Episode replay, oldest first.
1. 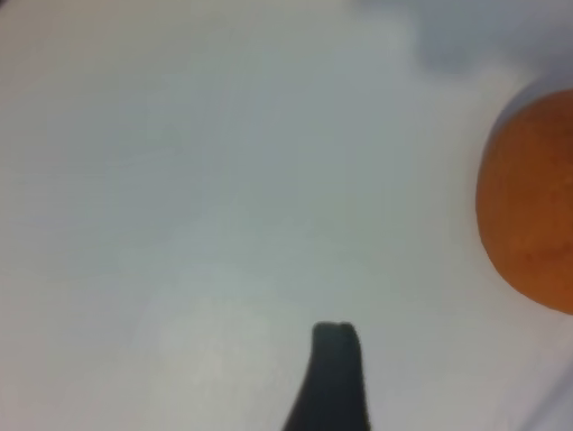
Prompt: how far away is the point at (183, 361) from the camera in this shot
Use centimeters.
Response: 25 cm

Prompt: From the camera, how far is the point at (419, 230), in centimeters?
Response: 24 cm

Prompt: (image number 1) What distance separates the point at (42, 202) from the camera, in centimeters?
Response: 25 cm

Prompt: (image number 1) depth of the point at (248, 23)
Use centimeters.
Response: 24 cm

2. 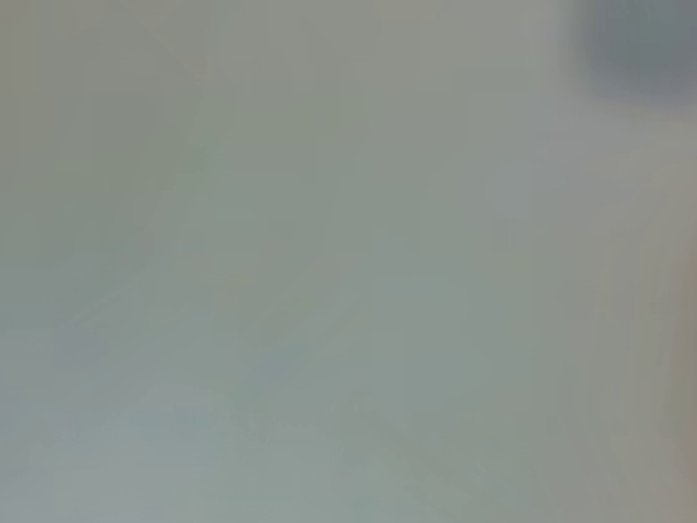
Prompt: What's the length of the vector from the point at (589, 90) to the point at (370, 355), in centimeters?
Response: 6 cm

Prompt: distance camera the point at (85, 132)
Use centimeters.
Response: 22 cm

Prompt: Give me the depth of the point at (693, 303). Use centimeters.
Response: 23 cm

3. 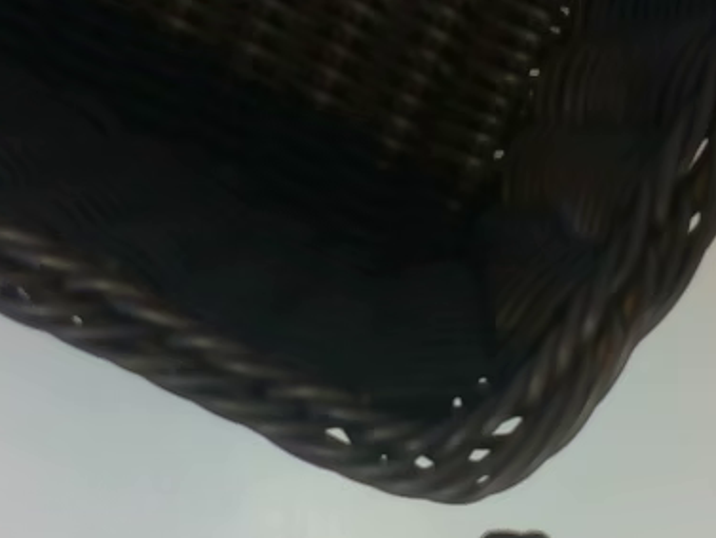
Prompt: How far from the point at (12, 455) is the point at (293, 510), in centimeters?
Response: 7 cm

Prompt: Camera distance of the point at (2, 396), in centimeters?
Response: 25 cm

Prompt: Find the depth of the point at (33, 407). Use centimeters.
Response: 25 cm

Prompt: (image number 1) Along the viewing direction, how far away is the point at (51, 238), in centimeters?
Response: 25 cm

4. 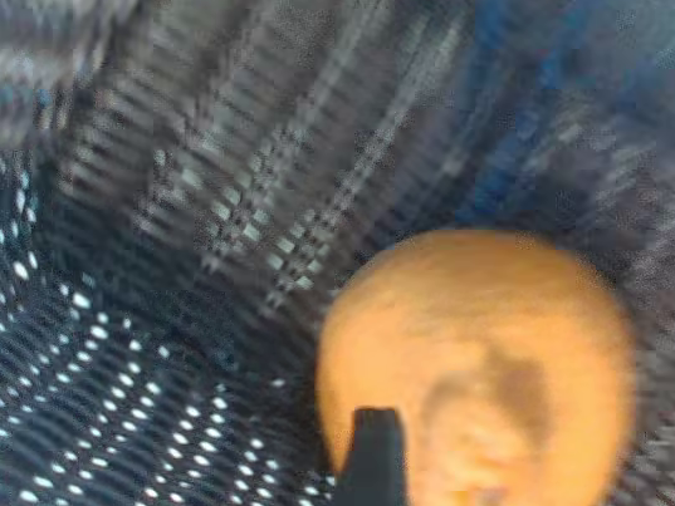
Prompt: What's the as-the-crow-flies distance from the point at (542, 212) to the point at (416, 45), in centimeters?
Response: 7 cm

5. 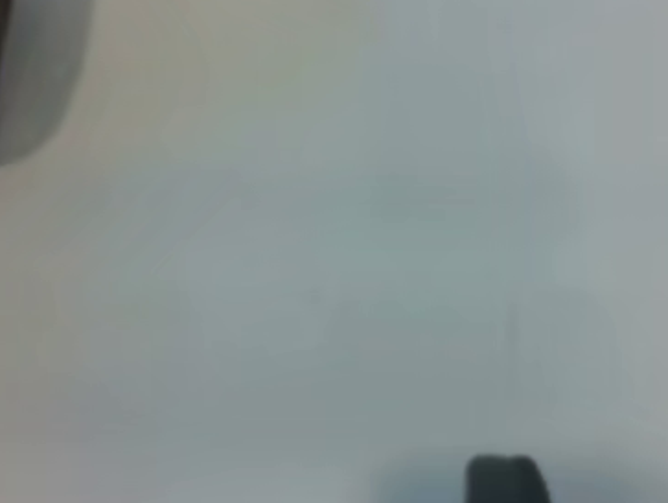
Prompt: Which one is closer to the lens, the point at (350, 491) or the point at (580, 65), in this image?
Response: The point at (350, 491)

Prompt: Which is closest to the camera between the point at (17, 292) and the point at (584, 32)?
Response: The point at (17, 292)

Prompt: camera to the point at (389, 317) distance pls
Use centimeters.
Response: 37 cm

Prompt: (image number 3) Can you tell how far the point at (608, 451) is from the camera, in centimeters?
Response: 24 cm

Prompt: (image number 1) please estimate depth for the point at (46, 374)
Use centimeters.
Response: 25 cm

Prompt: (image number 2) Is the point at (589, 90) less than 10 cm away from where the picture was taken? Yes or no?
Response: No

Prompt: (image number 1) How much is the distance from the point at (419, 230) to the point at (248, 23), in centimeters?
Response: 11 cm

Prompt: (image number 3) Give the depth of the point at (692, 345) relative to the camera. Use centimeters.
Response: 23 cm

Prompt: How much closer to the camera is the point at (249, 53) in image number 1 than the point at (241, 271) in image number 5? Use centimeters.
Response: 15 cm

